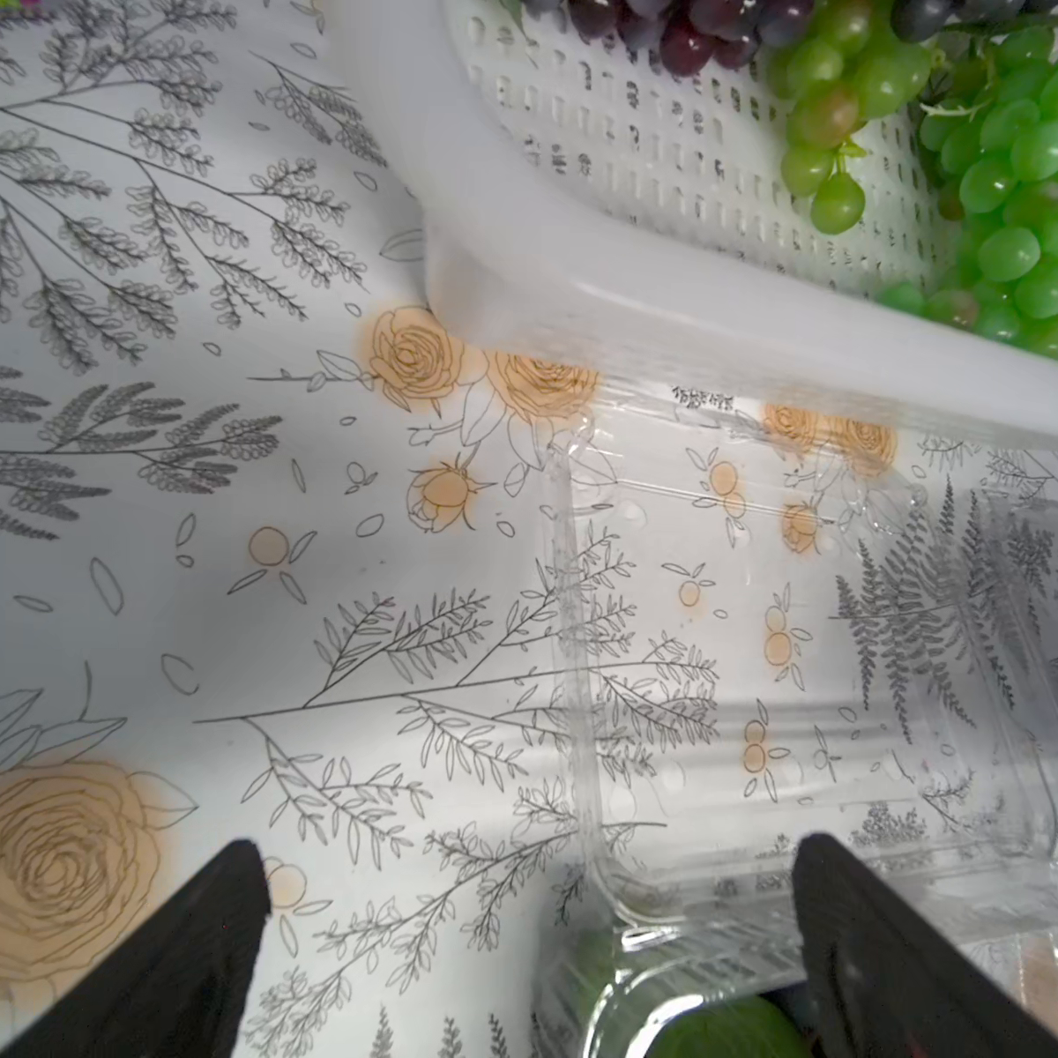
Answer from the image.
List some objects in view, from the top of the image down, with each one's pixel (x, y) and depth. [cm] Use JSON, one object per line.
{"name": "green fruit", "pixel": [1019, 48], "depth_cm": 23.4}
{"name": "green fruit", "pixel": [1005, 123], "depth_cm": 22.4}
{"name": "green fruit", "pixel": [804, 167], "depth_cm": 22.0}
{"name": "green fruit", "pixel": [987, 183], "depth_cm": 23.1}
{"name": "green fruit", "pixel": [838, 205], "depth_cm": 22.2}
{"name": "green fruit", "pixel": [1009, 254], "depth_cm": 22.2}
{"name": "green fruit", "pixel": [1002, 323], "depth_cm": 22.8}

